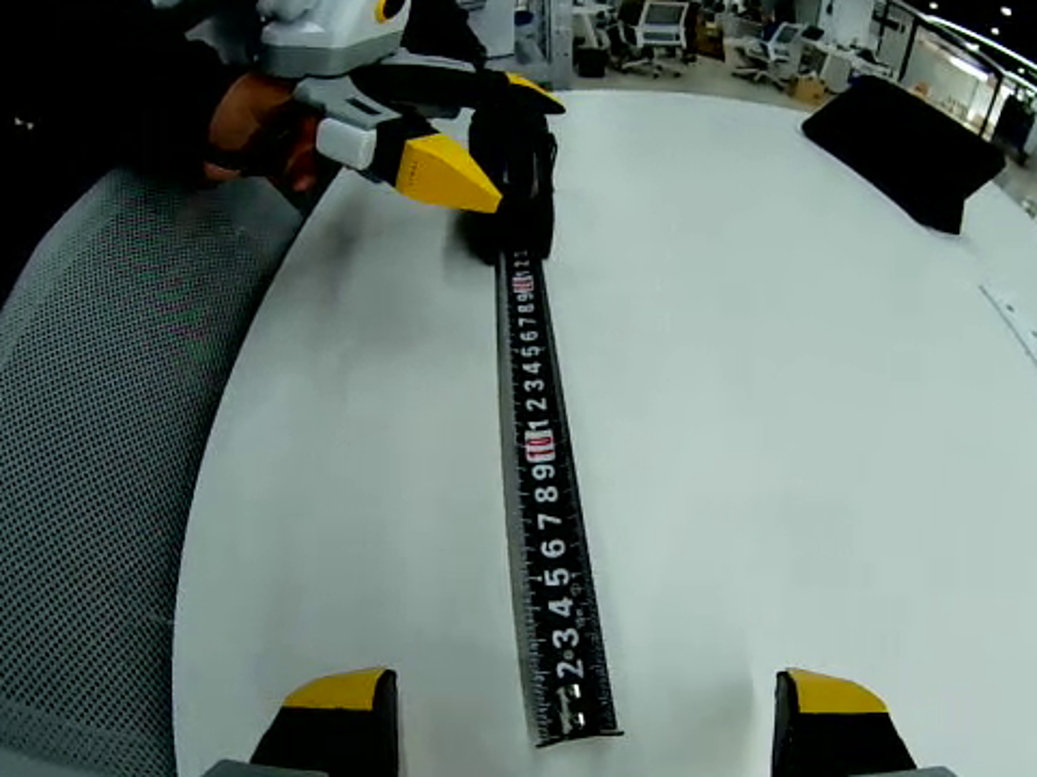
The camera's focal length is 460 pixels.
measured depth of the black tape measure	0.15 m
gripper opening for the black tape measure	0.03 m
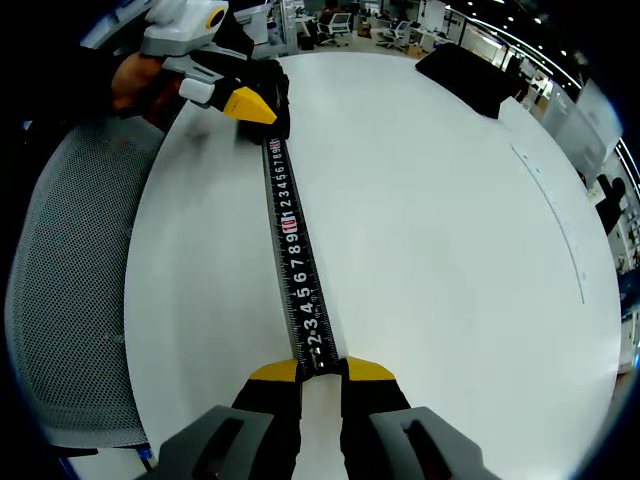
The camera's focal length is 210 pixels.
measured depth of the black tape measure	0.12 m
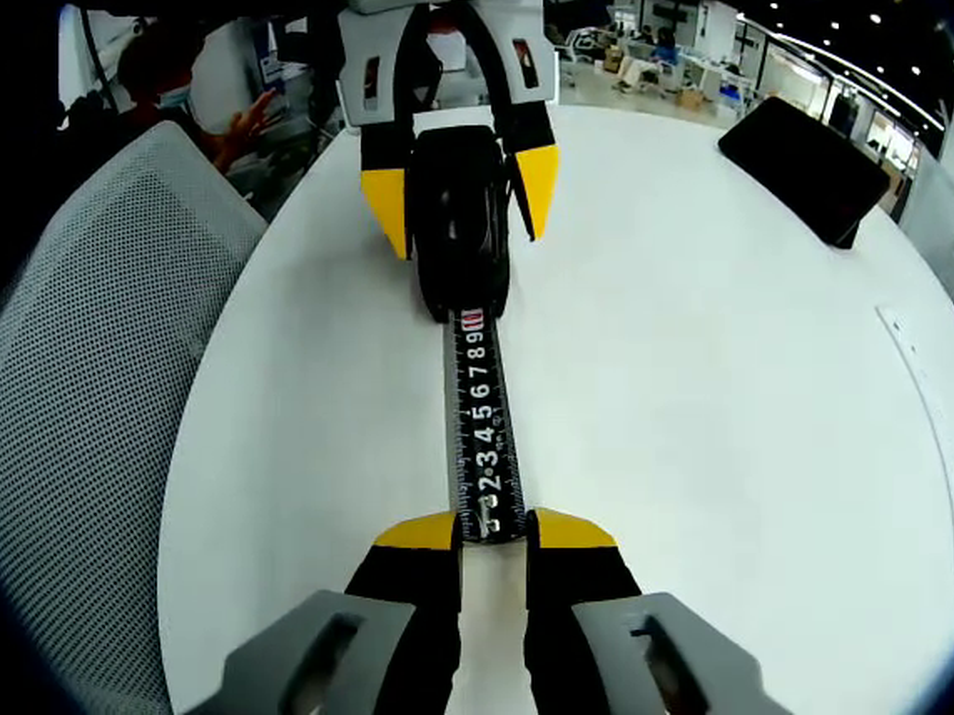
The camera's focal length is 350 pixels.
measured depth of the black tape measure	0.13 m
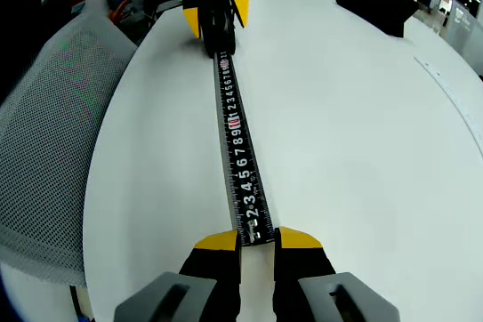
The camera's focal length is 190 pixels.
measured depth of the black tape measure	0.13 m
